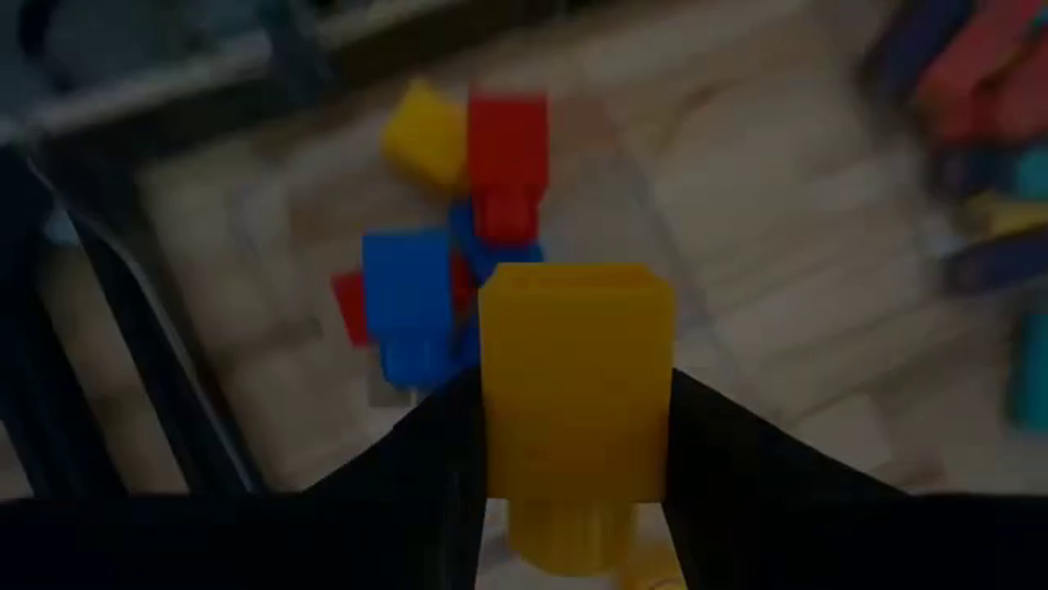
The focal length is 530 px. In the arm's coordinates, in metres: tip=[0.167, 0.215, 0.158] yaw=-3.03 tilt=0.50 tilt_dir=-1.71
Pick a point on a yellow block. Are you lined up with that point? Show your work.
Yellow block: pixel (577, 385)
Going straight down, the gripper lands at: (576, 392)
Error right in the picture ≈ -0.004 m
Error up in the picture ≈ 0.002 m
Picture right, in the arm's axes = (cos(yaw), sin(yaw)) = (cos(-3.03), sin(-3.03)) = (-0.994, -0.111)
Picture up, in the arm's axes = (-sin(yaw), cos(yaw)) = (0.111, -0.994)
Move = error right · picture right + error up · picture up = -0.004 · (-0.994, -0.111) + 0.002 · (0.111, -0.994) = (0.004, -0.002) m
Goal = tip + move = (0.167, 0.215) + (0.004, -0.002) = (0.171, 0.213) m
Distance to move = √(0.004² + (-0.002)²) = 0.004 m
Lined up (within 0.02 m)? 0.004 < 0.02, so yes
